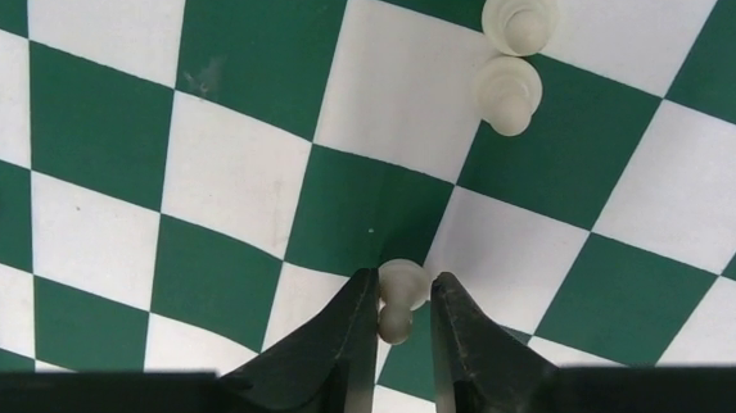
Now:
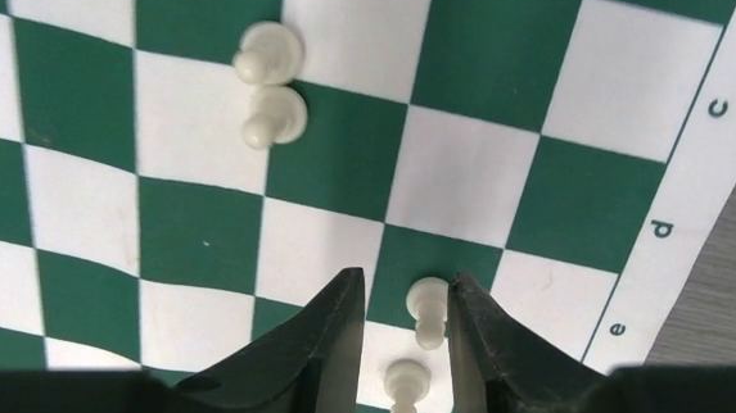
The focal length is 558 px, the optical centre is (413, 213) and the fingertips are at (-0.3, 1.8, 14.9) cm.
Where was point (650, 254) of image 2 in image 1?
out of view
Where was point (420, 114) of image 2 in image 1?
[673, 112]
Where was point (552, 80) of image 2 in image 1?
out of view
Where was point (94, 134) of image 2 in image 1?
[267, 88]
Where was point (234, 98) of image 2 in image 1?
[455, 65]
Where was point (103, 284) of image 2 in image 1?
[236, 262]
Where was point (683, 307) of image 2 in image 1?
out of view
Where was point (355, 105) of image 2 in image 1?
[598, 92]
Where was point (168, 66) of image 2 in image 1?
[386, 16]
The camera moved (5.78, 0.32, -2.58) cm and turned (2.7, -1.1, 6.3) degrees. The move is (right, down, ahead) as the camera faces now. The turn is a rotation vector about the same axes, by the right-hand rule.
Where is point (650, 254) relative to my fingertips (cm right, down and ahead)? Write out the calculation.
In image 1: out of view, so can't triangulate
Estimated depth ≈ 16.7 cm
Right of the camera = (x − centre x) × depth ÷ focal length = (650 − 413) × 16.7 ÷ 558 = 7.1 cm
Down from the camera = (y − centre y) × depth ÷ focal length = (254 − 213) × 16.7 ÷ 558 = 1.2 cm
Offset = (right, down, depth) − fingertips = (7.1, 1.2, 16.7) − (-0.3, 1.8, 14.9) = (7.4, -0.6, 1.8) cm
Between the fingers? no
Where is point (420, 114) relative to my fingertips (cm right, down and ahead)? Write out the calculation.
In image 1: (673, 112)
Lens distortion: small
Without the rotation = (673, 112) rotated by (-2.7, 1.1, -6.3) degrees = (673, 110)
Parallax in x = 673 − 420 = 253 px
Pixels from centre = 673 − 413 = 260 px
Depth = (focal length × move right − pixels from centre × move ahead) ÷ parallax = (558 × 5.78 − 260 × (-2.58)) ÷ 253 = (3225.24 − (-670.8)) ÷ 253 = 3896.04 ÷ 253 = 15.4 cm
Right of the camera = (x − centre x) × depth ÷ focal length = (420 − 413) × 15.4 ÷ 558 = 0.2 cm
Down from the camera = (y − centre y) × depth ÷ focal length = (114 − 213) × 15.4 ÷ 558 = -2.7 cm
Offset = (right, down, depth) − fingertips = (0.2, -2.7, 15.4) − (-0.3, 1.8, 14.9) = (0.5, -4.5, 0.5) cm
Between the fingers? no
